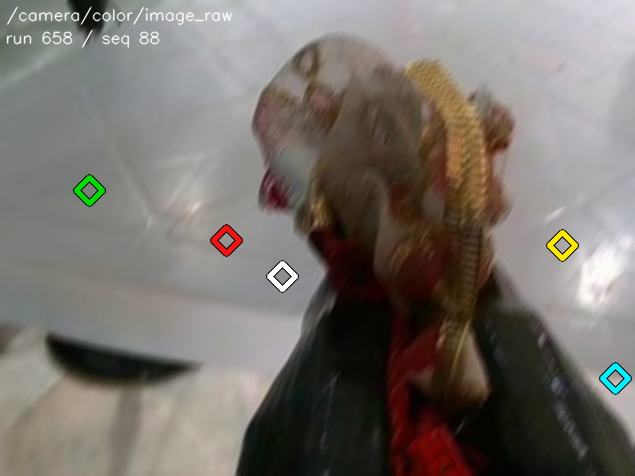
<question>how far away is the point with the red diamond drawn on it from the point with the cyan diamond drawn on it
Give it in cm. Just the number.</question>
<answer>17.7</answer>
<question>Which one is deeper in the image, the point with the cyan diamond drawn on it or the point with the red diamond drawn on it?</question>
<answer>point with the red diamond drawn on it</answer>
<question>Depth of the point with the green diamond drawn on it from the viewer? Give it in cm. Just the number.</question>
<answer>32.3</answer>
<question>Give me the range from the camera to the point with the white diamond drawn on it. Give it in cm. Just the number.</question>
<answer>26.4</answer>
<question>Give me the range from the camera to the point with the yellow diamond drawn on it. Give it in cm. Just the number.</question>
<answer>29.1</answer>
